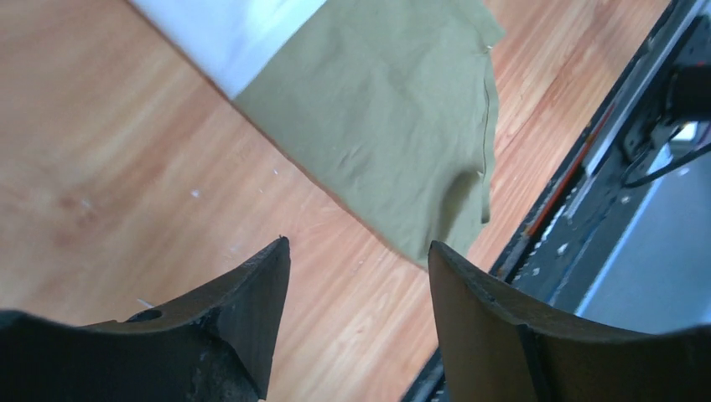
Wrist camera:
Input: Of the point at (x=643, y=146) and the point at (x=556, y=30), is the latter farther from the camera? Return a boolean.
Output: false
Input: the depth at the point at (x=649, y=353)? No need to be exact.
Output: Its depth is about 0.04 m.
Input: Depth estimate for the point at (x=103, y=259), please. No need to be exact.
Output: Estimated at 0.19 m.
